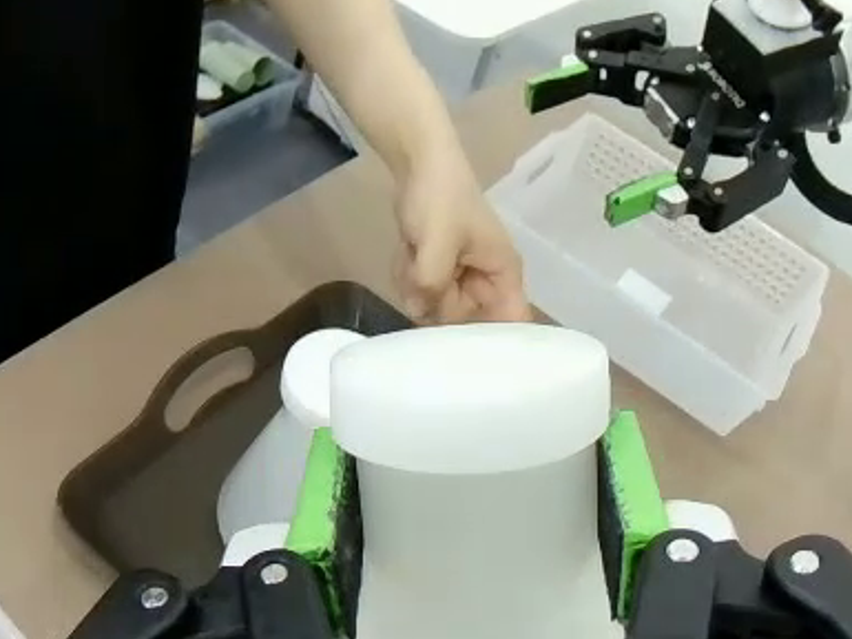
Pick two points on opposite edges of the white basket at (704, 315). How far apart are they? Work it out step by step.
Physical size ≈ 29.2 cm
Opposite edges: (514, 168), (793, 364)
Size in the image = √((793 − 514)² + (364 − 168)²) = 341 px
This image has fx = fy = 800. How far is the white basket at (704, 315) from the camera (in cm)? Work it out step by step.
Distance = focal length × physical size / size in the image = 800 × 29.2 / 341 = 68.5 cm
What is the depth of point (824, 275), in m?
0.694
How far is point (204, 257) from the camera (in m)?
0.624
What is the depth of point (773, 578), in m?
0.096
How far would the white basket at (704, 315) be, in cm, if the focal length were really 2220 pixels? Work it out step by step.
Distance = focal length × physical size / size in the image = 2220 × 29.2 / 341 = 190.1 cm
